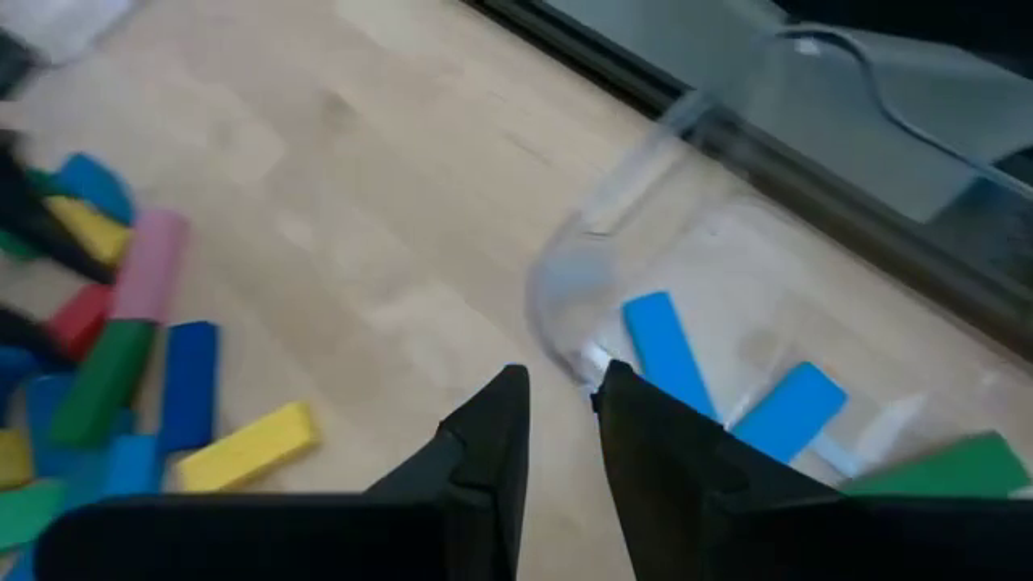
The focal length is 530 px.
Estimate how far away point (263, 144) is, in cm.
35.8
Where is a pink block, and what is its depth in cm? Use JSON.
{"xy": [149, 275], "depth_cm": 32.1}
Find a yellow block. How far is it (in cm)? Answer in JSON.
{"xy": [267, 443], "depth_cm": 27.5}
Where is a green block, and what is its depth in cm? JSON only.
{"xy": [113, 368], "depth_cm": 29.4}
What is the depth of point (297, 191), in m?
0.341
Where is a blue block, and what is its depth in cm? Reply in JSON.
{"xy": [780, 426], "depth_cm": 23.6}
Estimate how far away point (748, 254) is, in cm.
28.3
